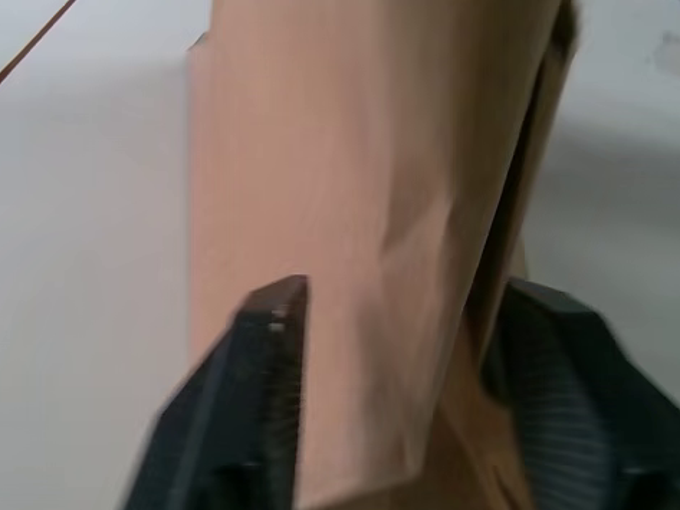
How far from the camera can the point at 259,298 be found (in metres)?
0.082

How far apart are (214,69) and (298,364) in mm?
183

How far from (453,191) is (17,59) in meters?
0.222

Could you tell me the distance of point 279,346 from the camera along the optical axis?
0.072 m

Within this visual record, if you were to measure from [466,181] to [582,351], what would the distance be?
0.027 metres

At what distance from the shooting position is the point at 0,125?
202 millimetres

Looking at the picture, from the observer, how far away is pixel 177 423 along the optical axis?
0.220ft

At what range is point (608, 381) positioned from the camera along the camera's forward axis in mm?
67

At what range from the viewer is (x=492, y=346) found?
0.081m

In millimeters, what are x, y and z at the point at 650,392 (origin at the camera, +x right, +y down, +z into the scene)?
(37, 16, 67)

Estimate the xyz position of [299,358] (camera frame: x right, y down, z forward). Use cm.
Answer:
(-0.5, 1.4, 7.7)

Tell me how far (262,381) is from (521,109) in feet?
0.140

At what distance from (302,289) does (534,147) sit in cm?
3.8

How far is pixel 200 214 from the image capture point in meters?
0.195

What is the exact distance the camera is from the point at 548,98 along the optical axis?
61 mm

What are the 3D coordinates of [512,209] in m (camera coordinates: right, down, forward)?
(0.021, -0.006, 0.068)

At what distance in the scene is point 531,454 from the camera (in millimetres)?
75
